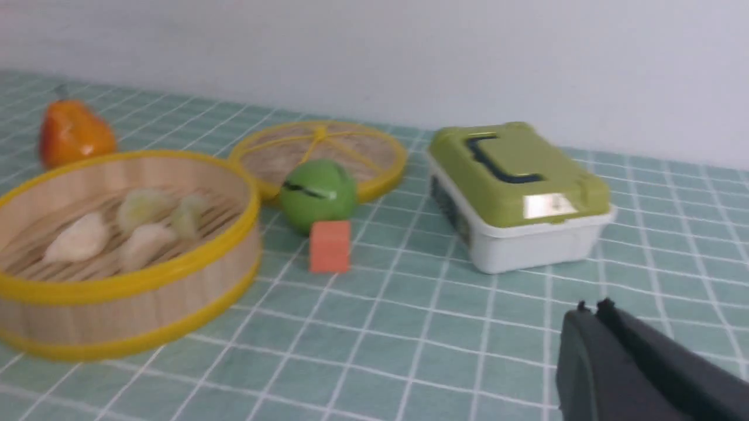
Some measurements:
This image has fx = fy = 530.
- In the real world, how wide is the whitish dumpling seen at (79, 243)? A rough figure will do.
- 33 mm.
